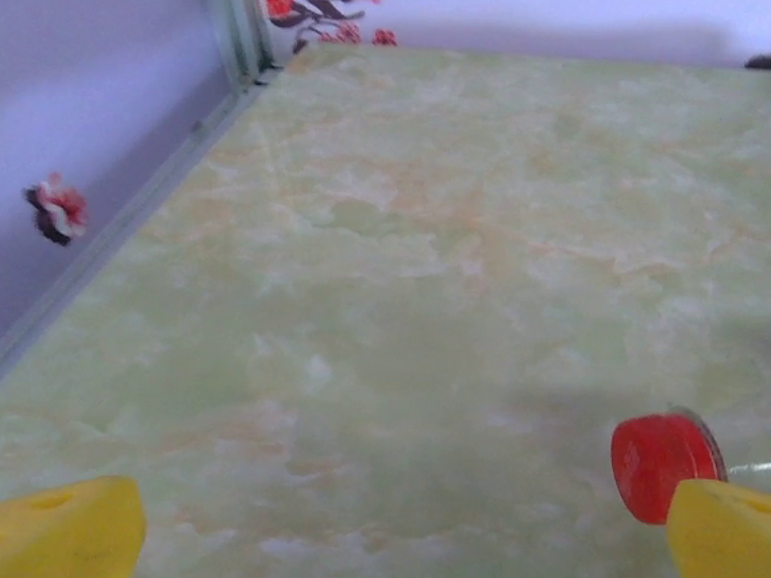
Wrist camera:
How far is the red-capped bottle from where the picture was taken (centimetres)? 18.6
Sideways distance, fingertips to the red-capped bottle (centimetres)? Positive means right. +12.8
